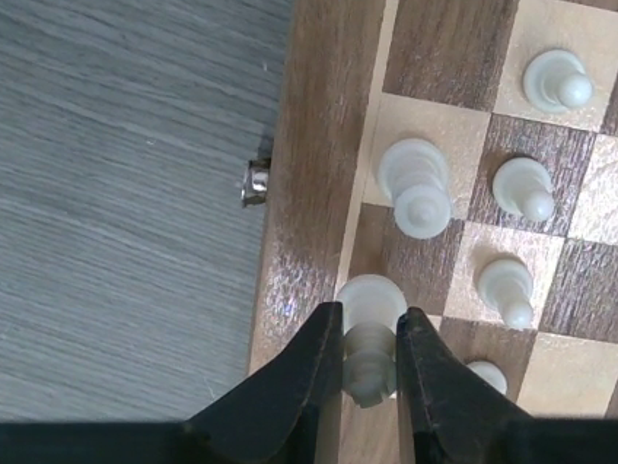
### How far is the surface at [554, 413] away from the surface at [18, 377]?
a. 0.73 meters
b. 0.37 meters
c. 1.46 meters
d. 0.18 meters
d.

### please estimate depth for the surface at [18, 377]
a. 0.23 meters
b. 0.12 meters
a.

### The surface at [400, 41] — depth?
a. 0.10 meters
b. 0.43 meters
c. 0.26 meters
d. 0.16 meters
d.

